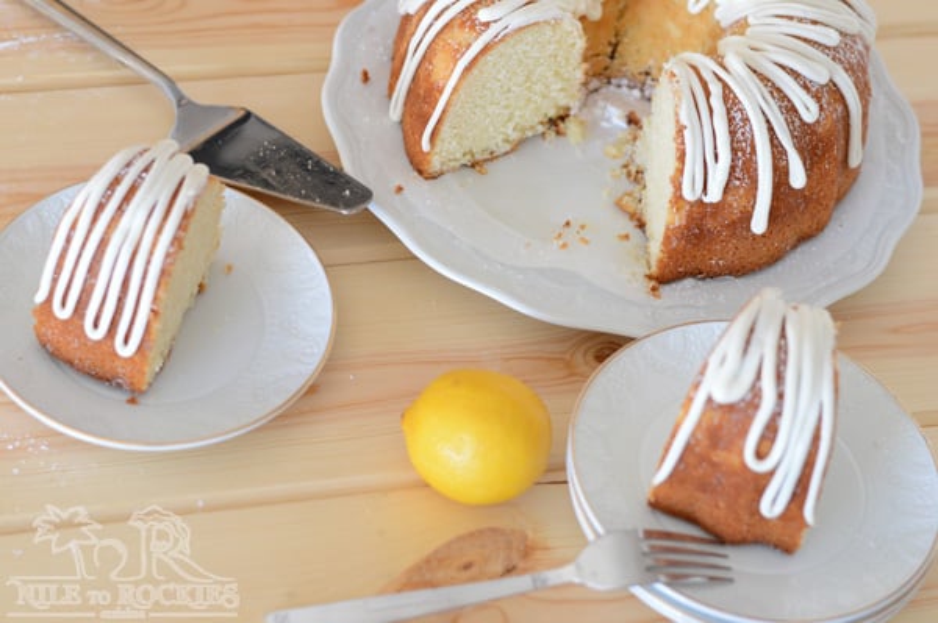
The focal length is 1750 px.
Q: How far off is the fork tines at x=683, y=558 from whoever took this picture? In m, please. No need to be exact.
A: 0.79 m
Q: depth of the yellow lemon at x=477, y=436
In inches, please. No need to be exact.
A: 32 in
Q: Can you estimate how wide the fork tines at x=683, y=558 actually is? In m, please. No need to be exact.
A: 0.02 m
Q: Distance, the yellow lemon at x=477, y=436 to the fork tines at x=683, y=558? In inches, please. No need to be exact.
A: 4 in
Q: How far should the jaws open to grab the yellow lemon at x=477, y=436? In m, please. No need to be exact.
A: 0.06 m
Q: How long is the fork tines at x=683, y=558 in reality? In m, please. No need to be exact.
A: 0.04 m
